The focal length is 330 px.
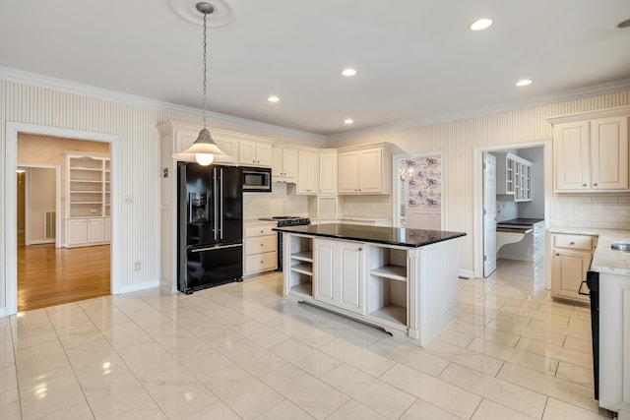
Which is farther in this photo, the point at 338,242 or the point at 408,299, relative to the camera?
the point at 338,242

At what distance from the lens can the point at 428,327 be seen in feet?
9.45

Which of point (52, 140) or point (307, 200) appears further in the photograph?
point (52, 140)

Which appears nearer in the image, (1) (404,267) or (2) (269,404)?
(2) (269,404)

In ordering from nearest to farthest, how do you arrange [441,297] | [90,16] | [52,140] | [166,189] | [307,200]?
[90,16] → [441,297] → [166,189] → [307,200] → [52,140]

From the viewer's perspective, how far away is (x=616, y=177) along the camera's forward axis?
366 centimetres

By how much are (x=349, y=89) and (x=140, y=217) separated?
3345mm

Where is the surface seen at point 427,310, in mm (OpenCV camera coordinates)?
(994, 886, 2871)

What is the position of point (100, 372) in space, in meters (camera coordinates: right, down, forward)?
(-1.58, 1.20, 2.40)

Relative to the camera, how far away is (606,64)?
3.38 meters

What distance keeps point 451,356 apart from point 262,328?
5.64 feet

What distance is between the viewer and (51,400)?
2.07 m

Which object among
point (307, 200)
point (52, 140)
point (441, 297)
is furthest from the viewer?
point (52, 140)

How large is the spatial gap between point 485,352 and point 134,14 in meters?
3.84

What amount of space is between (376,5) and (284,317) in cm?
298

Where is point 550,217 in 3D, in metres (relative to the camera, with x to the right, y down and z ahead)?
(3.16, 0.11, 4.37)

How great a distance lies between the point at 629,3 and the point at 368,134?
14.0ft

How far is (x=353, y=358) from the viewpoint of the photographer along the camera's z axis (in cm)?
260

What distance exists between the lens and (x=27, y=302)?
3988mm

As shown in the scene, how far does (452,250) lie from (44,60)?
14.8 ft

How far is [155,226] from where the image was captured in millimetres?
4695

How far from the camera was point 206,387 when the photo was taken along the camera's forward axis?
2.21m

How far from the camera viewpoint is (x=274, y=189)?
245 inches
